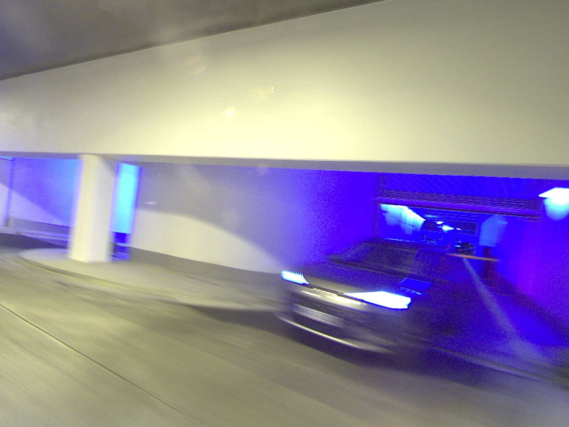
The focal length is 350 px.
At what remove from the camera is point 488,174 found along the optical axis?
436 centimetres

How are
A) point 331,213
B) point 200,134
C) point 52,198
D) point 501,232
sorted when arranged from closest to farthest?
point 200,134 → point 331,213 → point 52,198 → point 501,232

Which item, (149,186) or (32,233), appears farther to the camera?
(32,233)

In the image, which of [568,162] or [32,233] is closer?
[568,162]

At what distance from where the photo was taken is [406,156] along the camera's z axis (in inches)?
172

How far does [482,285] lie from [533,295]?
185 inches

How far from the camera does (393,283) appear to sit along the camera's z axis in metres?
4.56

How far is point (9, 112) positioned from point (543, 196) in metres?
14.6

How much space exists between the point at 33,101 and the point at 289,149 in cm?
783

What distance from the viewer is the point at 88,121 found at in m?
7.64

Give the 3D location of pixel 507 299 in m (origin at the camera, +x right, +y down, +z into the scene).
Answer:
(6.77, 2.51, 10.89)

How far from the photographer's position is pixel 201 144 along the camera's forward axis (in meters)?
5.97

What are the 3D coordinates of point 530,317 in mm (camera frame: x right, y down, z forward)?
(5828, 2383, 8506)

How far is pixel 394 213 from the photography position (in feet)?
53.0

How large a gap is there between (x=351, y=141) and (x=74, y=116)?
6607 millimetres

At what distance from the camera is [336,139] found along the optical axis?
15.8ft

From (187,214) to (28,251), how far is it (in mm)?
4648

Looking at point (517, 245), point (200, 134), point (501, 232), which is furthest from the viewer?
point (501, 232)

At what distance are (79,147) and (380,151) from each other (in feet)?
21.8

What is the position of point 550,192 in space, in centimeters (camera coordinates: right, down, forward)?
(646, -48, 881)

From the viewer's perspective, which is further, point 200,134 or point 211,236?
point 211,236

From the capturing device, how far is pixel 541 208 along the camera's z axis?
9.30m

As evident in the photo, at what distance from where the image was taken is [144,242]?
8.69 meters
